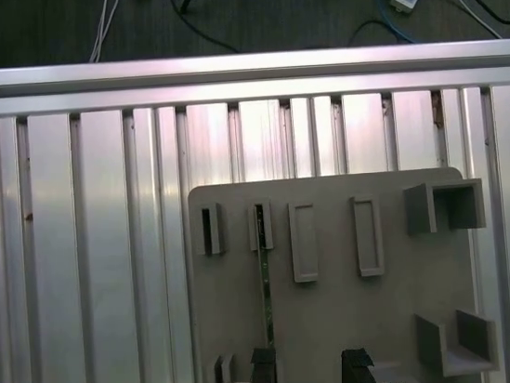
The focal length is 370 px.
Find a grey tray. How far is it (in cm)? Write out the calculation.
Pixel: (361, 321)
Endpoints: (193, 319), (472, 296)
Size in pixels = √((472 − 193)² + (319 − 296)²) = 280 px
Physical size ≈ 20.8 cm
Depth = focal length × physical size ÷ size in pixels = 370 × 20.8 ÷ 280 = 27.5 cm
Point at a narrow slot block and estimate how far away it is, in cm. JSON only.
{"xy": [259, 227], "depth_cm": 25.0}
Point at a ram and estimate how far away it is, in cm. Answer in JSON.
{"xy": [267, 293], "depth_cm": 26.4}
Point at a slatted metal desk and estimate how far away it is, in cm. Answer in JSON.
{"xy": [101, 273], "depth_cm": 27.3}
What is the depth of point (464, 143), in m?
0.289
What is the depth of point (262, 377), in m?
0.123
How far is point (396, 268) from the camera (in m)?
0.273
